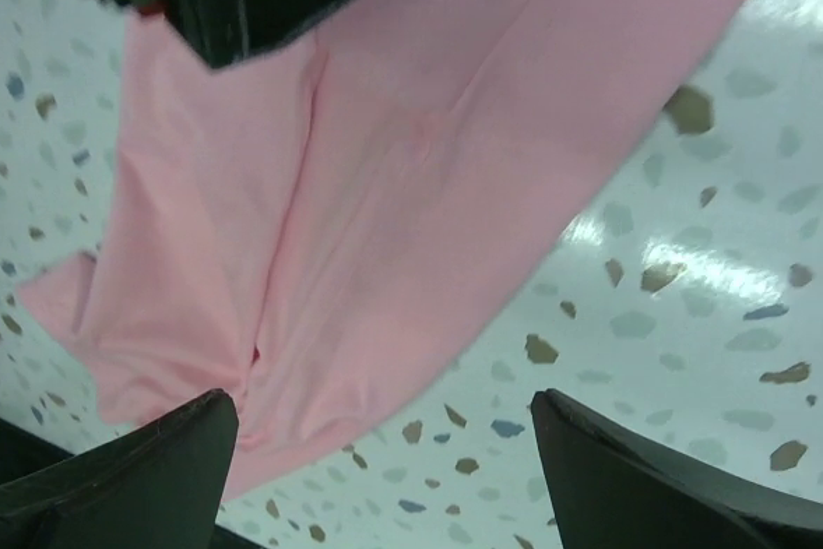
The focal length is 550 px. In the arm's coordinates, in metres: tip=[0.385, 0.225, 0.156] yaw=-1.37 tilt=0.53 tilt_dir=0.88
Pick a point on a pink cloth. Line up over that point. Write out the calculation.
Pink cloth: at (337, 201)
Going straight down, the gripper lands at: (485, 240)
Error right in the image ≈ -0.079 m
Error up in the image ≈ 0.012 m
Image right, in the arm's axes = (cos(yaw), sin(yaw)) = (cos(-1.37), sin(-1.37)) = (0.199, -0.980)
Image up, in the arm's axes = (-sin(yaw), cos(yaw)) = (0.980, 0.199)
Move = error right × image right + error up × image up = -0.079 × (0.199, -0.980) + 0.012 × (0.980, 0.199) = (-0.004, 0.080) m
New position = tip + move = (0.385, 0.225) + (-0.004, 0.080) = (0.381, 0.305) m
Length of the move = √((-0.004)² + 0.080²) = 0.080 m
Lined up to begin with (within 0.02 m)? 0.080 ≥ 0.02, so no
